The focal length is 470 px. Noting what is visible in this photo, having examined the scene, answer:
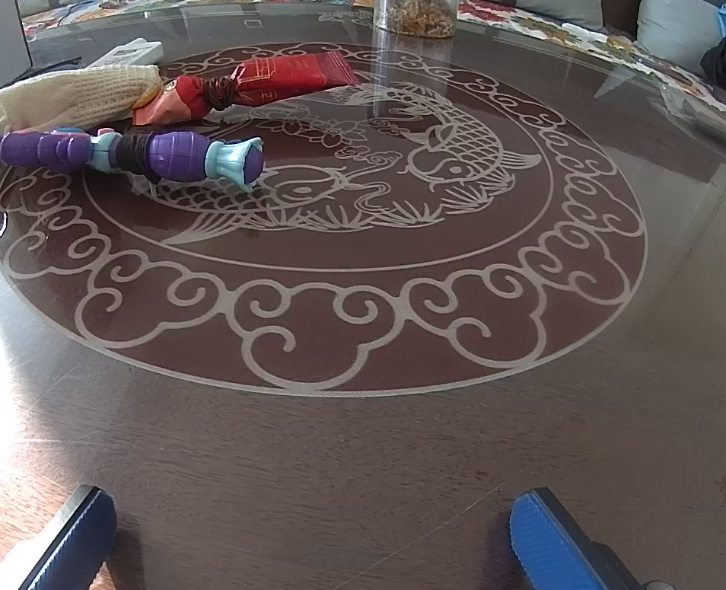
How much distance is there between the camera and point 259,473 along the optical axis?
0.368 ft

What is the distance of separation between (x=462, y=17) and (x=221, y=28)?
0.561m

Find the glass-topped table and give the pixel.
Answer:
[379,444]

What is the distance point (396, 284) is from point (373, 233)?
2.8cm

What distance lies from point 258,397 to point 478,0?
1.180 metres

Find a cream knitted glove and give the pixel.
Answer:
(74,94)

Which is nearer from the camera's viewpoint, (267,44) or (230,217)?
(230,217)

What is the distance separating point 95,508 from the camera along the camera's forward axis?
85 millimetres

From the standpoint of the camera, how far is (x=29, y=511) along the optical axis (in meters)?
0.094

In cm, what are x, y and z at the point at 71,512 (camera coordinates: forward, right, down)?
(7.9, -6.2, 4.6)

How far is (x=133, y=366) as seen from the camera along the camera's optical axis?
130mm

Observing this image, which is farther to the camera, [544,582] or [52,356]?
[52,356]

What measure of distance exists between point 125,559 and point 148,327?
2.95 inches

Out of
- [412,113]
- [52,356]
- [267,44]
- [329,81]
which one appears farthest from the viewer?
[267,44]

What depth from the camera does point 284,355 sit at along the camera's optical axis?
0.138m

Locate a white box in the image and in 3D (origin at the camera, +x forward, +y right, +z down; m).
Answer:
(127, 54), at (0.302, -0.176, -0.197)

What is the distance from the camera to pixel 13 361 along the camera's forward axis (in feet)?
0.414

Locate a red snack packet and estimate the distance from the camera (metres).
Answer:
(272, 77), 0.226 metres

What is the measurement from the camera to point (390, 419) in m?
0.127

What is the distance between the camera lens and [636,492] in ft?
0.379

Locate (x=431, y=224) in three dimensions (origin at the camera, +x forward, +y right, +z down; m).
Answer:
(0.188, 0.028, -0.029)
